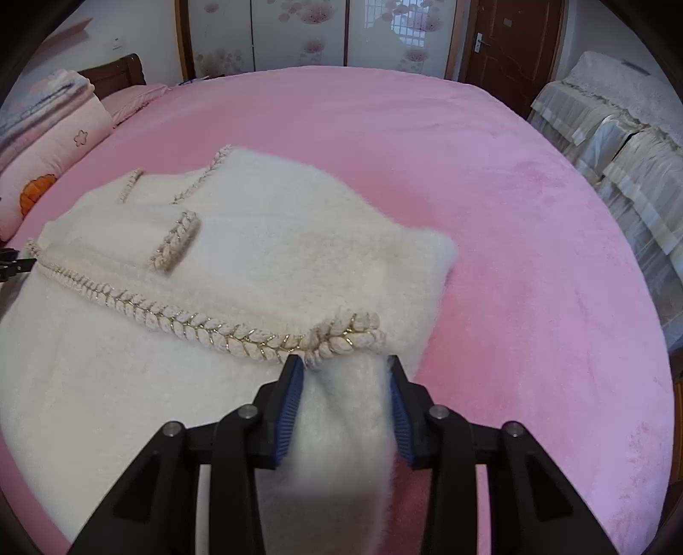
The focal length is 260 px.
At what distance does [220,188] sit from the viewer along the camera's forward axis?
0.21 meters

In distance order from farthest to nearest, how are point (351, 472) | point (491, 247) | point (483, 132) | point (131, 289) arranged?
point (483, 132), point (491, 247), point (131, 289), point (351, 472)

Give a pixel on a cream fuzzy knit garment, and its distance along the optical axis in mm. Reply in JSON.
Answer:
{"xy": [278, 255], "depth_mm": 169}

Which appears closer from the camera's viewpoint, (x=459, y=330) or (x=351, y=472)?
(x=351, y=472)

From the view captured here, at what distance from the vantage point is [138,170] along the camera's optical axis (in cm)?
27.0

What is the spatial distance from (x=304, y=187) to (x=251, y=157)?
84 millimetres

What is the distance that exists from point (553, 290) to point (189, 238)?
0.30 meters

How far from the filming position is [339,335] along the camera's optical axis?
110mm

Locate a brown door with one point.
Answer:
(512, 43)

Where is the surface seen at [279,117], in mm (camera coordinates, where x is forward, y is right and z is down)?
(370, -109, -307)

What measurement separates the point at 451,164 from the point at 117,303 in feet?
1.17

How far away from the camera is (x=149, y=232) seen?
17.1 centimetres

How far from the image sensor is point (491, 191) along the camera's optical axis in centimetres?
23.9

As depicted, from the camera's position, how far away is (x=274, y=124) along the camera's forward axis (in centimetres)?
34.9

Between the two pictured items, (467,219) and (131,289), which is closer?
(131,289)

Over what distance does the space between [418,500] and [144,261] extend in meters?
0.23

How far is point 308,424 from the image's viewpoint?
104mm

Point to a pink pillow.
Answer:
(56, 141)

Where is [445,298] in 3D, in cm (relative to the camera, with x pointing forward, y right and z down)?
(15.9, 6.6, 0.3)

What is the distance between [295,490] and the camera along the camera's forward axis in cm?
8.7
